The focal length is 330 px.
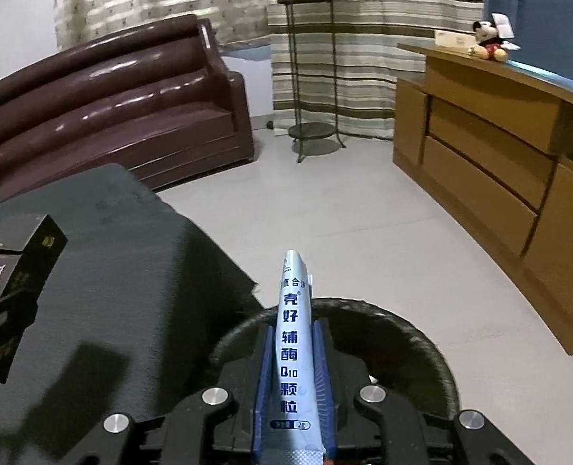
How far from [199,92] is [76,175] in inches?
60.52

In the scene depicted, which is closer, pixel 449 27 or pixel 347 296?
pixel 347 296

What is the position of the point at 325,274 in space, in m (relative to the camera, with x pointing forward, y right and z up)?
(1.043, 0.125, -0.136)

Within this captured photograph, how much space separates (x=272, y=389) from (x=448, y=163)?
1289 millimetres

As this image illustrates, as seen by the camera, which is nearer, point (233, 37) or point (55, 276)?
point (55, 276)

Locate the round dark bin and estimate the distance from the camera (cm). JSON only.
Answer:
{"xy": [425, 362], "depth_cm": 27.4}

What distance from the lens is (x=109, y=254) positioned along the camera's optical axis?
27.4 cm

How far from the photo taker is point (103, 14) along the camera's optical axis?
5.161ft

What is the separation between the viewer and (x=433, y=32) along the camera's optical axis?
1.371 metres

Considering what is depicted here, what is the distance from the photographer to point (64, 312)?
216 millimetres

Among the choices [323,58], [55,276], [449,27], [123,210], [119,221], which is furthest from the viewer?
[323,58]

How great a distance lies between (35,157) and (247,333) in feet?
6.594

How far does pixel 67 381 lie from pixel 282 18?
2.135 meters

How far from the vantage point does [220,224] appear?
133.7cm

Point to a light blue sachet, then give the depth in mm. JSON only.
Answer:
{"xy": [293, 362], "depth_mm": 97}

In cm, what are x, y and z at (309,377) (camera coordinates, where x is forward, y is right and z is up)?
(9.2, 0.7, -4.4)

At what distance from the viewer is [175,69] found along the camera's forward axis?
1.814m

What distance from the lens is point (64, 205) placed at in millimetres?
417

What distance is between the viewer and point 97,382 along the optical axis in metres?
0.166
